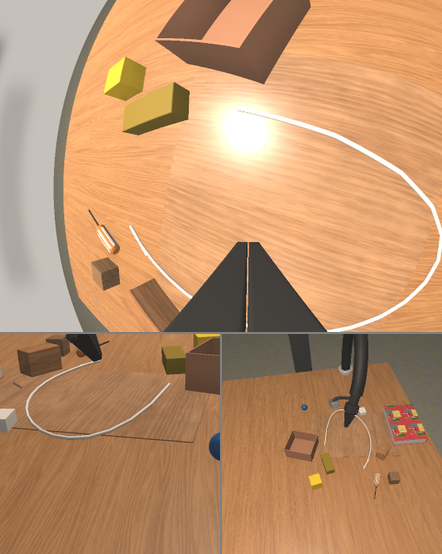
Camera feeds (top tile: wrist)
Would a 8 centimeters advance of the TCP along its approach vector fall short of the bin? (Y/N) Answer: Y
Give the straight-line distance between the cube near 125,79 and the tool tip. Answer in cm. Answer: That's about 26.0 centimeters.
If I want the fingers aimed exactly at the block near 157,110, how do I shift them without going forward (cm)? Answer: 9.6 centimeters left and 8.4 centimeters up, then it's aligned.
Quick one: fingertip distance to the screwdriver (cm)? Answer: It measures 26.6 centimeters.
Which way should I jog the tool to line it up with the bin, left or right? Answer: I'd say left.
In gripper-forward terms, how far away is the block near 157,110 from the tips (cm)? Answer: Looks like 10.4 centimeters.
